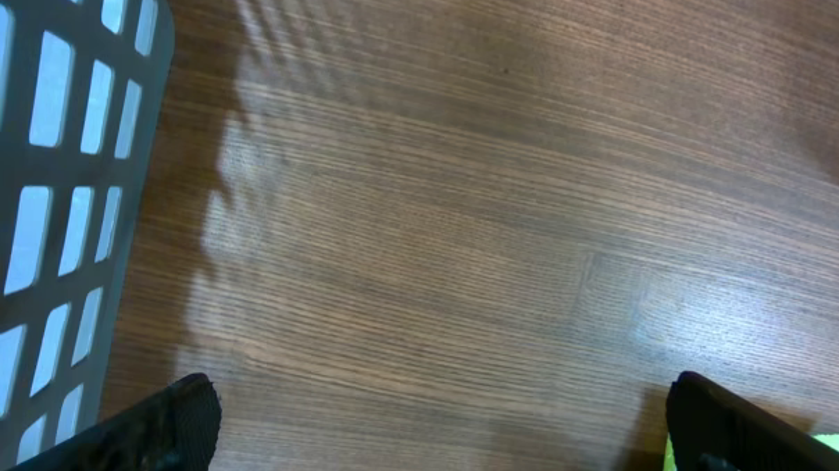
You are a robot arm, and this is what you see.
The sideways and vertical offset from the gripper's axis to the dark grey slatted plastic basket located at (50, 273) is 12.3 cm to the left and 0.1 cm up.
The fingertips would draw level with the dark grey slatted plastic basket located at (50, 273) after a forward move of 4.9 cm.
